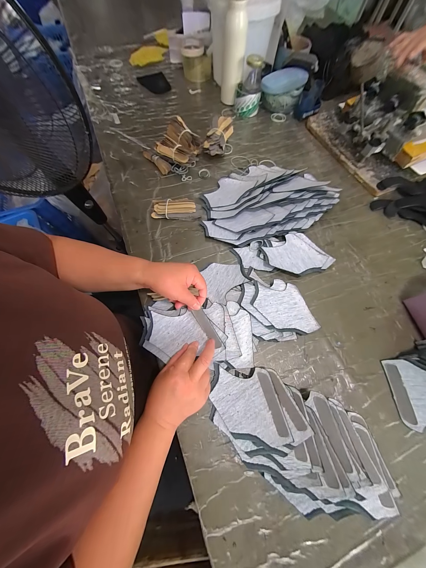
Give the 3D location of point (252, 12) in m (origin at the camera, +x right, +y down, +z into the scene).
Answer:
(0.106, -0.726, 0.511)

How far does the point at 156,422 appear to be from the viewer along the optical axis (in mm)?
273

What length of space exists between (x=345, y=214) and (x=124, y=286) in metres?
0.557

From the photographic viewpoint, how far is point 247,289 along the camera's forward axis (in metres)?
0.392

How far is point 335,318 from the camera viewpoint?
388 millimetres

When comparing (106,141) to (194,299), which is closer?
(194,299)

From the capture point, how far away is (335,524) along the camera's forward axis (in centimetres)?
26.7

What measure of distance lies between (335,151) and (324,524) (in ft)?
2.683

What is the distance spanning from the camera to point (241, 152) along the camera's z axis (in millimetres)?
575

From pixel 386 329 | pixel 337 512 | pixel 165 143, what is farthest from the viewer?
pixel 165 143

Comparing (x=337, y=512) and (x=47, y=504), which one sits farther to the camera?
(x=337, y=512)

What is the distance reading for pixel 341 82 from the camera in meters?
0.648

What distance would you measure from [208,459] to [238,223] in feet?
1.473

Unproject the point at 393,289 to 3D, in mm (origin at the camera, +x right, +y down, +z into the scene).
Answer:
(387, 12, 409)

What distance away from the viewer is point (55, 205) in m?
0.731

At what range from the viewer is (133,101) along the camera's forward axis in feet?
2.137

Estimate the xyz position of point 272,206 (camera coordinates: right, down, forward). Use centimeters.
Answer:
(13.9, -18.3, 44.9)

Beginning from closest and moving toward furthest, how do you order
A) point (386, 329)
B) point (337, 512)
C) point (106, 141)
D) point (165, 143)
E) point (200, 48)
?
point (337, 512)
point (386, 329)
point (165, 143)
point (106, 141)
point (200, 48)

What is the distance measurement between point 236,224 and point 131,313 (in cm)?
32.6

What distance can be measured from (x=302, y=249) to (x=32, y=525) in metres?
0.521

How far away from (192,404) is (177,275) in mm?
199

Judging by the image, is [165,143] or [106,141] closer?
[165,143]

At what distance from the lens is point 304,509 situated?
0.267 metres
